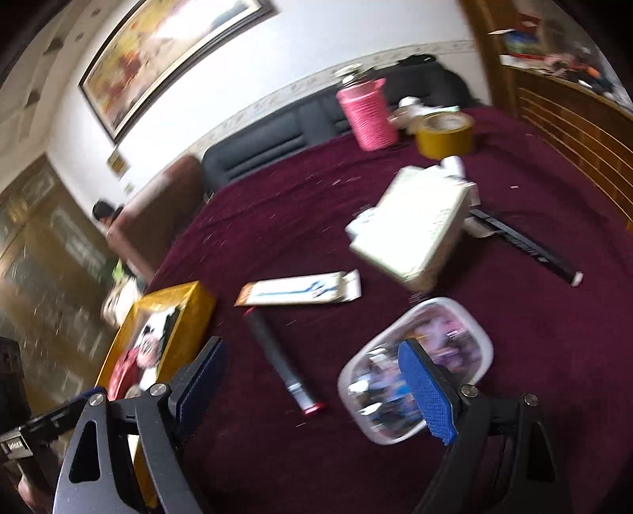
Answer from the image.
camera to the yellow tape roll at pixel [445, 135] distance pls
12 in
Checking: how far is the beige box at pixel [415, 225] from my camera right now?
7 in
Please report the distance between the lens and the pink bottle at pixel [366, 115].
15 in
